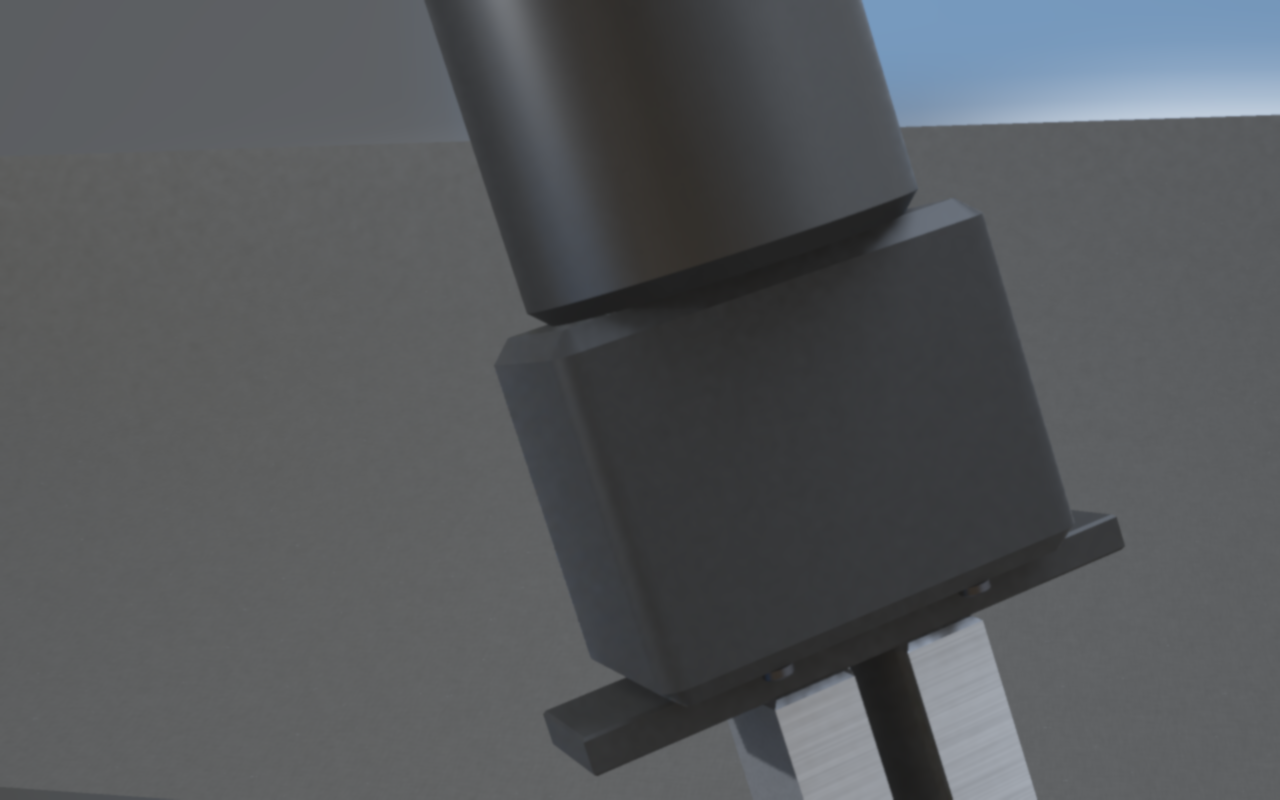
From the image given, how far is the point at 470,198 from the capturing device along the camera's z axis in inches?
167.11

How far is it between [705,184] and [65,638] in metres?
2.321

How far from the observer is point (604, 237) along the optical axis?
8.70 inches

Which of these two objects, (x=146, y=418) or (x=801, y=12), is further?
(x=146, y=418)

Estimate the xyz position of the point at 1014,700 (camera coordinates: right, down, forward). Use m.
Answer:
(0.461, 0.370, 1.997)

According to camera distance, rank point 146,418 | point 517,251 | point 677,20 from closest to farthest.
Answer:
point 677,20 < point 517,251 < point 146,418

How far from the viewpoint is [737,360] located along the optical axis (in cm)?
22.8

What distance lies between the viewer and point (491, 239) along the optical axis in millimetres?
3904

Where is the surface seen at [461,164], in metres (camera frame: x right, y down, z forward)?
(-0.503, -0.664, 4.567)

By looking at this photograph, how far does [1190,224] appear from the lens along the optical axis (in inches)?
139.44

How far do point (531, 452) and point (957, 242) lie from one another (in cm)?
7.2

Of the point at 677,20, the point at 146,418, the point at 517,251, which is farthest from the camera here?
the point at 146,418

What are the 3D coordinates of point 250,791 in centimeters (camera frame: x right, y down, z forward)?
(-47.3, 47.6, 196.9)

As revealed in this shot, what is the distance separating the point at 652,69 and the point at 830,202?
3.0 centimetres

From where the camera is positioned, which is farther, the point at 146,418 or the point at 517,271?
the point at 146,418

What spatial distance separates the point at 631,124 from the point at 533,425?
0.051 metres

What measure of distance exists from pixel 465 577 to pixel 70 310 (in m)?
1.732

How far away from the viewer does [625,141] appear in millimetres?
217

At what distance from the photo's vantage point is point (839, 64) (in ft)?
0.735

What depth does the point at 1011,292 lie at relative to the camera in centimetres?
326.6

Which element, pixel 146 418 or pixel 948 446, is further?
pixel 146 418

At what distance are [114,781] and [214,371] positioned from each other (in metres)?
1.379

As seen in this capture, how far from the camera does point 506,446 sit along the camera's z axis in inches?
110.73
